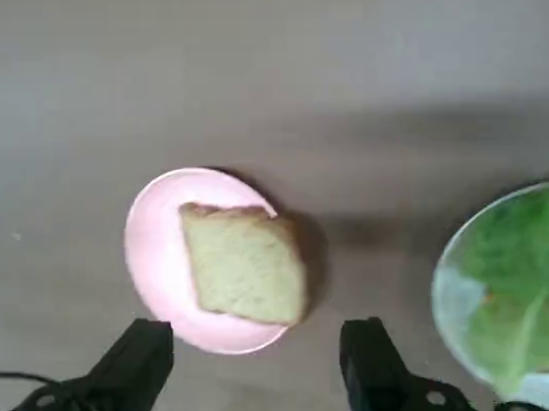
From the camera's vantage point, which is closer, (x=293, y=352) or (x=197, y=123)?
(x=197, y=123)

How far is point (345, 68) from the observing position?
0.315 meters

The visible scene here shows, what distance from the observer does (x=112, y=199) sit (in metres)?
0.456

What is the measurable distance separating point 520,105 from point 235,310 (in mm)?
297

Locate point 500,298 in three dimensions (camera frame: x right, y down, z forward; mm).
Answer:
(166, 68, 283)

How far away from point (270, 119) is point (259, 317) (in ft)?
0.599

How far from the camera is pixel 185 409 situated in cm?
51.0

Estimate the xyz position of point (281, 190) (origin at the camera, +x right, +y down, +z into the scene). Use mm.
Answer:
(7, -14, 368)

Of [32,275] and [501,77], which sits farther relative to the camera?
[32,275]

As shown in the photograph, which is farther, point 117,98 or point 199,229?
point 117,98

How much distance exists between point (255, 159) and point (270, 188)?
0.102ft

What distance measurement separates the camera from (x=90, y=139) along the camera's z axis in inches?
17.48

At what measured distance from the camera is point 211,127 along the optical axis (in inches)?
14.90

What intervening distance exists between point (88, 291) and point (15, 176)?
0.175m

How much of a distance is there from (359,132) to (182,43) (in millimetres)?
184

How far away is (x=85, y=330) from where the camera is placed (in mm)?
546

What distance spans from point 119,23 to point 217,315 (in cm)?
31.4

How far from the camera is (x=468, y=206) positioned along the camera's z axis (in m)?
0.307

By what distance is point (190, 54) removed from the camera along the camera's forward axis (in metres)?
0.366

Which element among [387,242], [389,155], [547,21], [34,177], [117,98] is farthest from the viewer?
[34,177]

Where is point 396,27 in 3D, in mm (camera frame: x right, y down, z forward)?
(92, -134, 291)

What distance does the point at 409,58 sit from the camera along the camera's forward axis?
29.4cm

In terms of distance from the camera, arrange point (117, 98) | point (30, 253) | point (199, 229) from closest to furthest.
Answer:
point (199, 229), point (117, 98), point (30, 253)
